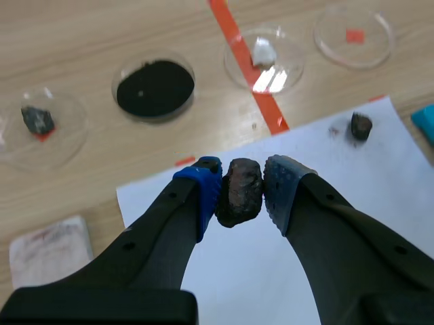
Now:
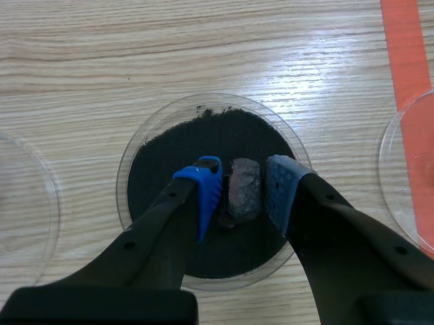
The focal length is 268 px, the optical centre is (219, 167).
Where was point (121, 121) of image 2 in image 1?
[108, 70]
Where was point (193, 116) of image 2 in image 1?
[140, 60]
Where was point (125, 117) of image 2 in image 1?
[109, 68]
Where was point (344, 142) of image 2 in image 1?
[209, 55]
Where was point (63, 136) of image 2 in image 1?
[82, 82]
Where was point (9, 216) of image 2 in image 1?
[63, 118]
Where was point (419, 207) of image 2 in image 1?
[248, 71]
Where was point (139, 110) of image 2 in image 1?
[115, 64]
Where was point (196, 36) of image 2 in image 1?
[135, 32]
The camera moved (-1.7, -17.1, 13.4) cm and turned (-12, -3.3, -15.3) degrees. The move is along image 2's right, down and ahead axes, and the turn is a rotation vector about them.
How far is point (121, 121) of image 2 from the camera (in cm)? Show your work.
Same point in image 1: (108, 70)
Lens distortion: small
Without the rotation = (108, 70) rotated by (12, 3.3, 15.3) degrees = (154, -24)
Parallax in y = -24 − 121 = -145 px
Pixels from centre = -24 − 167 = -191 px
Depth = (focal length × move down − pixels from centre × move ahead) / parallax = (268 × (-17.1) − (-191) × 13.4) / (-145) = (-4582.8 − (-2559.4)) / (-145) = -2023.4 / (-145) = 14.0 cm
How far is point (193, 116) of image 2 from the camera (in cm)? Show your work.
Same point in image 1: (140, 60)
Lens distortion: small
Without the rotation = (140, 60) rotated by (12, 3.3, 15.3) degrees = (190, -27)
Parallax in y = -27 − 116 = -143 px
Pixels from centre = -27 − 167 = -194 px
Depth = (focal length × move down − pixels from centre × move ahead) / parallax = (268 × (-17.1) − (-194) × 13.4) / (-143) = (-4582.8 − (-2599.6)) / (-143) = -1983.2 / (-143) = 13.9 cm
